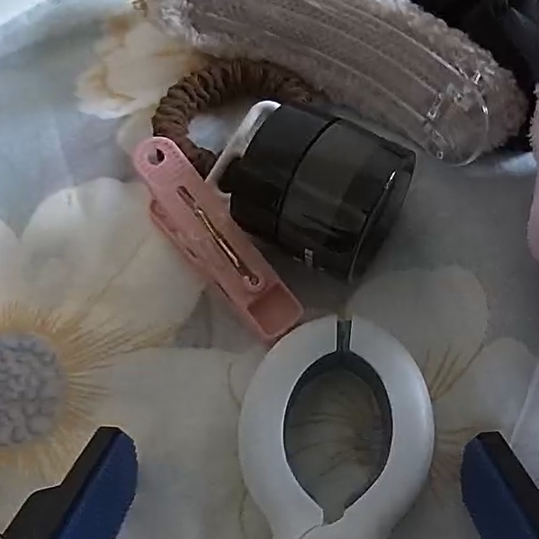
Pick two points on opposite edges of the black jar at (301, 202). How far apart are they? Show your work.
Actual size ~ 3.6 cm
Edges: (278, 250), (343, 118)
Apparent size = sqrt((343 - 278)**2 + (250 - 118)**2) = 147 px
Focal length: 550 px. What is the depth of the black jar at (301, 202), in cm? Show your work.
Depth = focal length * actual size / apparent size = 550 * 3.6 / 147 = 13.5 cm
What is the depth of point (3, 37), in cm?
18.1
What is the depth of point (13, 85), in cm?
16.9
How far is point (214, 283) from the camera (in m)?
0.137
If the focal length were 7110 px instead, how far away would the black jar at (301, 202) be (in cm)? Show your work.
Depth = focal length * actual size / apparent size = 7110 * 3.6 / 147 = 174.1 cm
